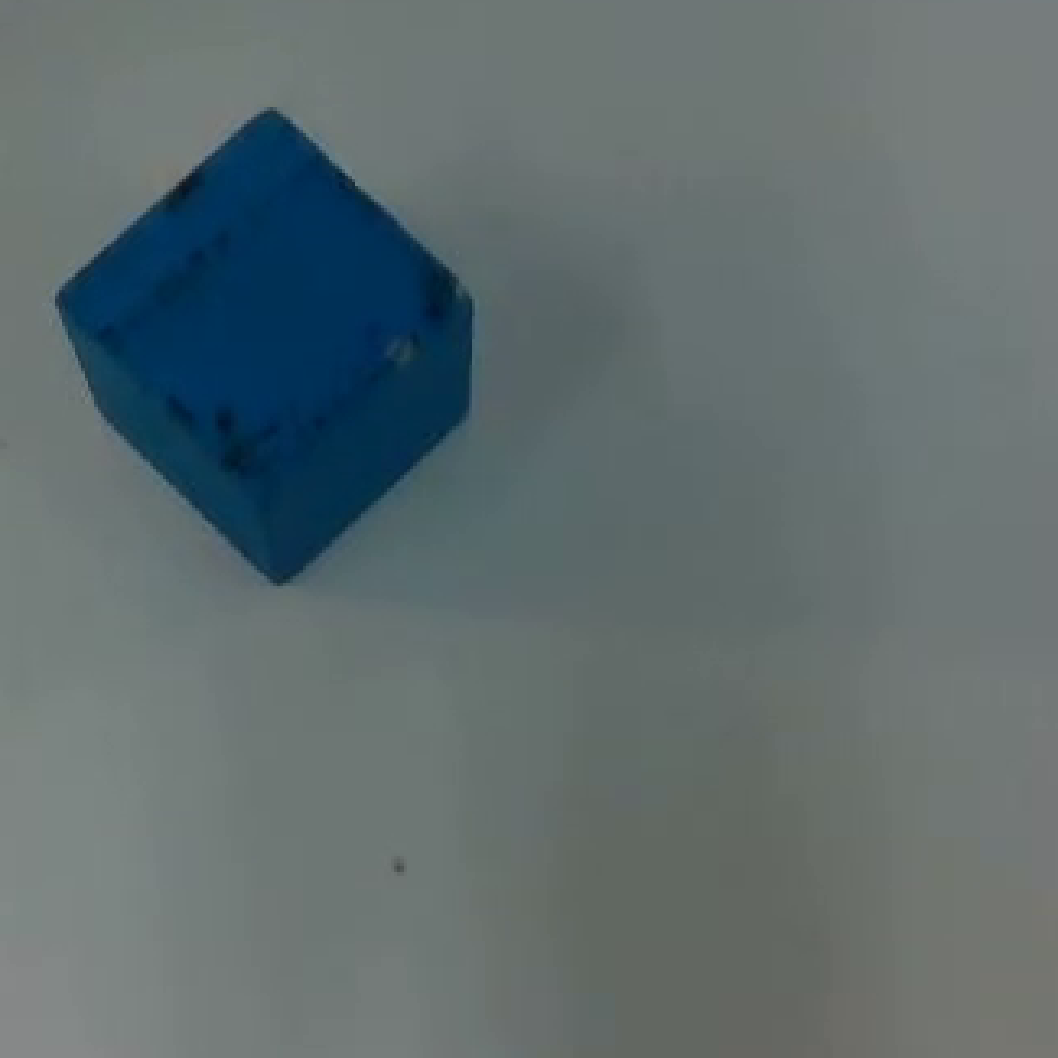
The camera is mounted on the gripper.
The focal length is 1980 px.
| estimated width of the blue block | 2.5 inches |
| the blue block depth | 12.6 inches |
